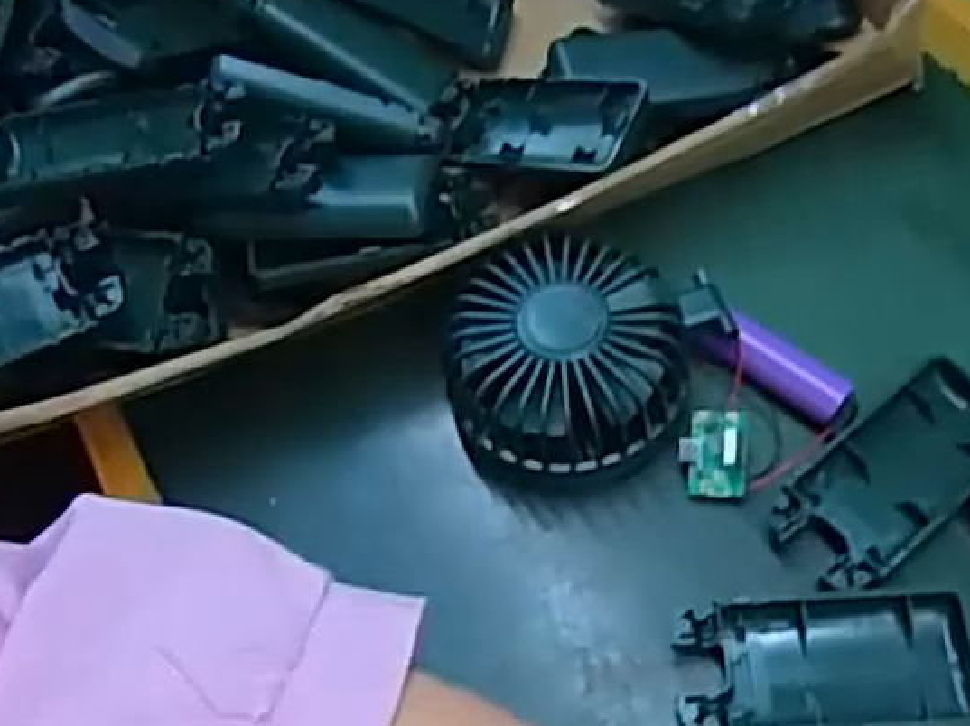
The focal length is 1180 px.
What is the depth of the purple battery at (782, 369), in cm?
43.4
